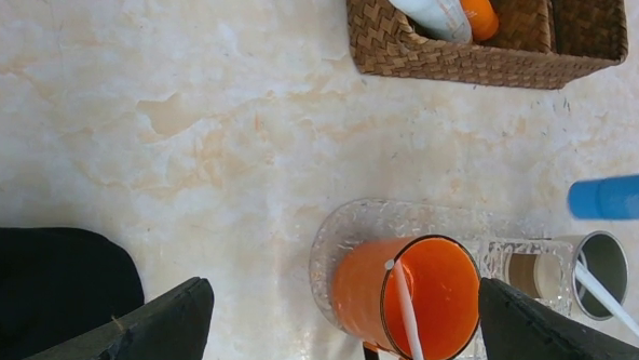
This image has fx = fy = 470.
### From the camera's view, is the orange mug positioned to the right of the gripper?
A: Yes B: No
A

### i'm wondering: would 6 cm forward take the fingertips past the orange mug?
A: No B: Yes
A

